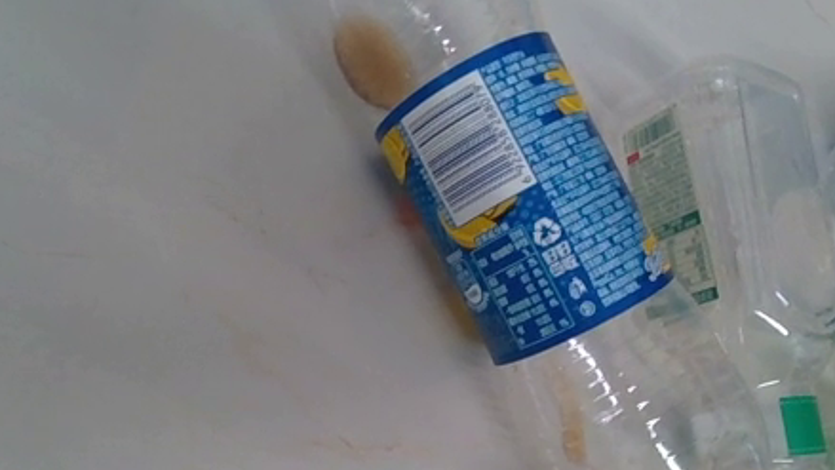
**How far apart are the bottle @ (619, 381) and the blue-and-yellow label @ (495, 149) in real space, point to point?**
6.8 centimeters

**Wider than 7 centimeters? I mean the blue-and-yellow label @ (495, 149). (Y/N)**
N

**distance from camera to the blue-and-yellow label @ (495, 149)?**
19.1 centimeters

